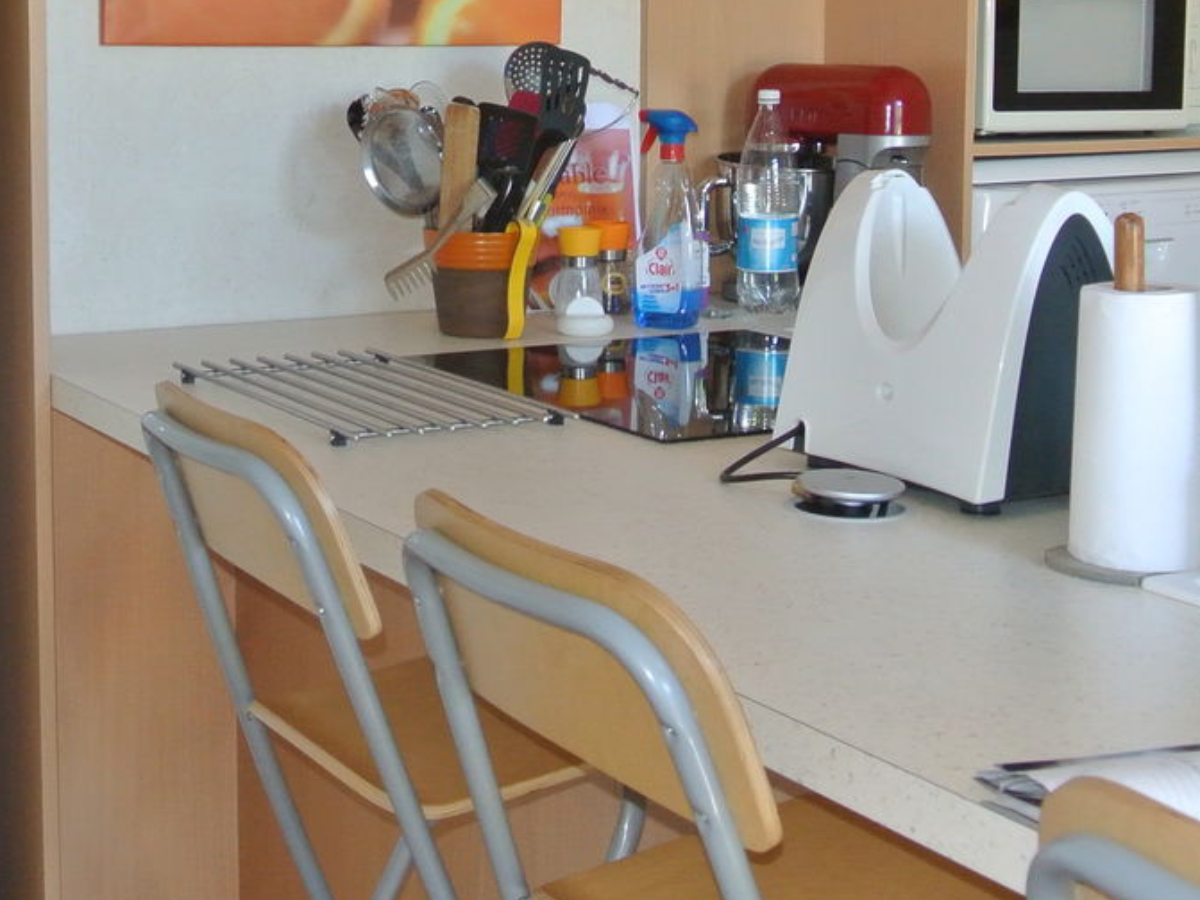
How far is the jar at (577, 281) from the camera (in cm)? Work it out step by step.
Edges: (573, 225), (585, 338)
Real size ≈ 15.2 cm
Apparent size = √((585 - 573)² + (338 - 225)²) = 114 px
Focal length ≈ 2150 px
Distance from the camera = focal length · real size / apparent size = 2150 · 15.2 / 114 = 286.7 cm
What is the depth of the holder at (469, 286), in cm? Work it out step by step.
Edges: (476, 231), (476, 339)
Real size ≈ 14.4 cm
Apparent size = 339 - 231 = 108 px
Distance from the camera = focal length · real size / apparent size = 2150 · 14.4 / 108 = 286.7 cm
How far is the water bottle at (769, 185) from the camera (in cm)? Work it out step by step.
Edges: (769, 87), (769, 312)
Real size ≈ 32.2 cm
Apparent size = 312 - 87 = 225 px
Distance from the camera = focal length · real size / apparent size = 2150 · 32.2 / 225 = 307.7 cm
